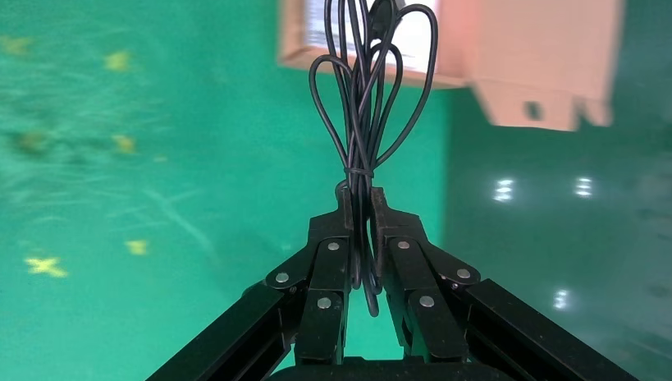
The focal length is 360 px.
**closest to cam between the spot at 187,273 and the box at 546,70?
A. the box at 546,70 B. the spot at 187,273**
B

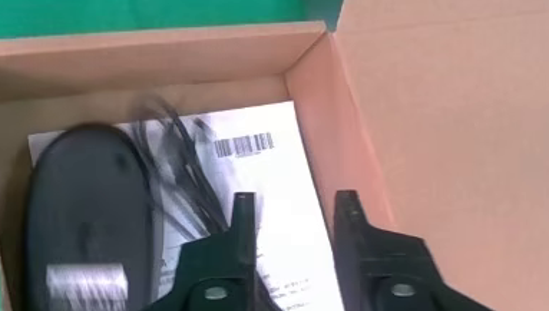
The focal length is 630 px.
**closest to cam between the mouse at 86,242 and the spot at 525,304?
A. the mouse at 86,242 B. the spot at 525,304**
A

